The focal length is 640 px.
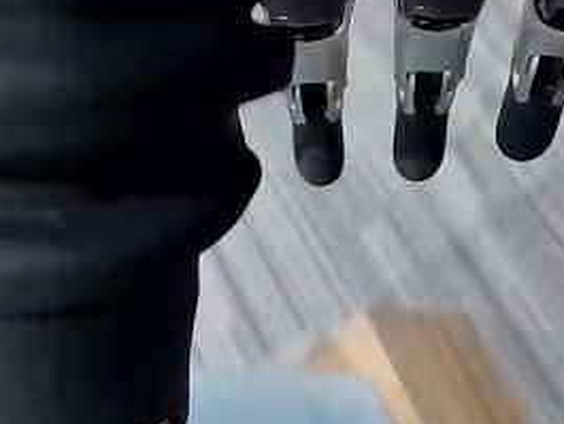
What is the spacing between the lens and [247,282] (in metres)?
0.820

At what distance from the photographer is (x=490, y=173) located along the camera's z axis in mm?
633

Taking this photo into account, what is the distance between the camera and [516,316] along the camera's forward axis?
23.39 inches

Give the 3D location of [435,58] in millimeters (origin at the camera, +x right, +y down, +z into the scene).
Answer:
(39, -38, 168)

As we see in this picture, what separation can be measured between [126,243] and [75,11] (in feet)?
0.055

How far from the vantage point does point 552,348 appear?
1.866ft

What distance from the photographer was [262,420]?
0.404 metres

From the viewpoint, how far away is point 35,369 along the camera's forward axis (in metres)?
0.053

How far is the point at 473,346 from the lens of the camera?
61.7 cm

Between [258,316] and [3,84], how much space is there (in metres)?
0.769

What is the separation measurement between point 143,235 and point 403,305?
0.640 metres

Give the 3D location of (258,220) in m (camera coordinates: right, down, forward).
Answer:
(-0.027, 0.012, 0.821)

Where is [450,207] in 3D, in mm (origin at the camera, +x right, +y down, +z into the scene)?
(172, -4, 655)

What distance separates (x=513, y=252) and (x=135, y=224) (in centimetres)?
60.2

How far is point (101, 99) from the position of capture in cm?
4.9

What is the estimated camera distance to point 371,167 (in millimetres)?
723
